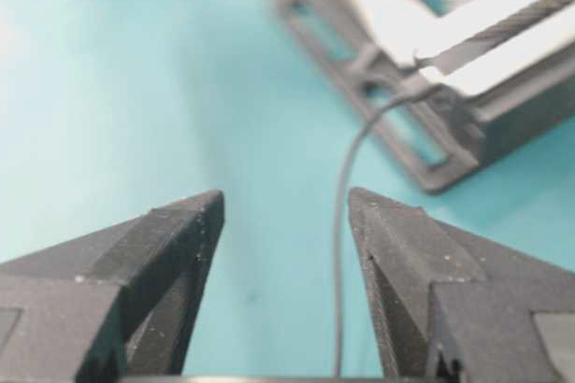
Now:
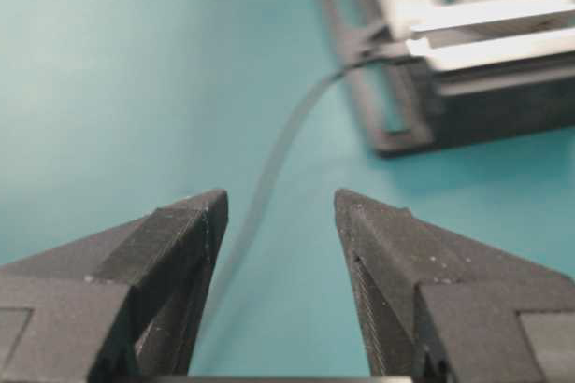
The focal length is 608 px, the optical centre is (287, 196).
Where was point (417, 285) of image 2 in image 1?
on the gripper
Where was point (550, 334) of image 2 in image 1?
on the gripper
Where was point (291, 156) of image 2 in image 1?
[339, 220]
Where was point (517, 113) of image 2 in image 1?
[560, 105]
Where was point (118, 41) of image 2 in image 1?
[113, 146]
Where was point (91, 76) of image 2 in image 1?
[100, 195]
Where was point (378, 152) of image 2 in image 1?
[426, 190]
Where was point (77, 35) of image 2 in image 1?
[68, 153]
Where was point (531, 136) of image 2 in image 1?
out of view
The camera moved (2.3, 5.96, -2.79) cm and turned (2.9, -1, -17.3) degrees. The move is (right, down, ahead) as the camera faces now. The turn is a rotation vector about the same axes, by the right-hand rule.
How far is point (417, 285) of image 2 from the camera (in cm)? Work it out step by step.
In image 1: it moves with the camera, so can't triangulate
Depth ≈ 8.7 cm
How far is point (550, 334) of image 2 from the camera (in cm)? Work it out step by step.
In image 1: it moves with the camera, so can't triangulate
Depth ≈ 7.7 cm
